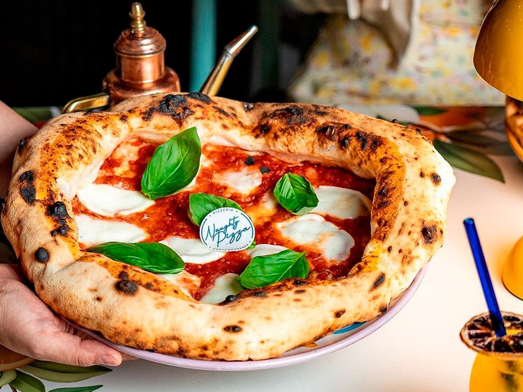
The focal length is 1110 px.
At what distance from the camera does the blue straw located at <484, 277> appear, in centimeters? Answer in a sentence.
The camera is 76.9 centimetres from the blue straw located at <484, 277>.
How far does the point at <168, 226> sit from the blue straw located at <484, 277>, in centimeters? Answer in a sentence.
They're about 28.7 centimetres apart.
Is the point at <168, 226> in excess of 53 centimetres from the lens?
yes
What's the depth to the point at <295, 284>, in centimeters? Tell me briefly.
84.8 centimetres or so.
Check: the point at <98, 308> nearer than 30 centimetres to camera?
no
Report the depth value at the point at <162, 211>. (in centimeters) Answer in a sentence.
It's roughly 95.8 centimetres from the lens.
